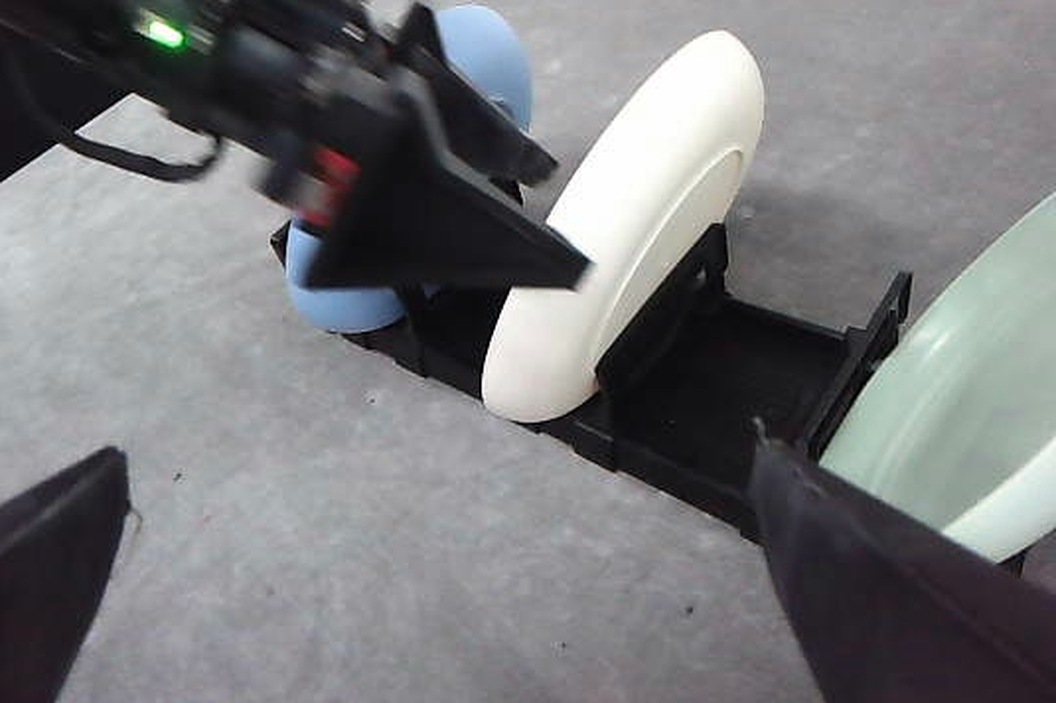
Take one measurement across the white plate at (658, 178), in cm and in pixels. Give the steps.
True size ≈ 18.3 cm
Edges: (490, 407), (751, 57)
Size in pixels = sqrt((751 - 490)^2 + (407 - 57)^2) = 437 px
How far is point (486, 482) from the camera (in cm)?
45.7
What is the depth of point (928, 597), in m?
0.084
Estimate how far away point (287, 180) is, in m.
0.254
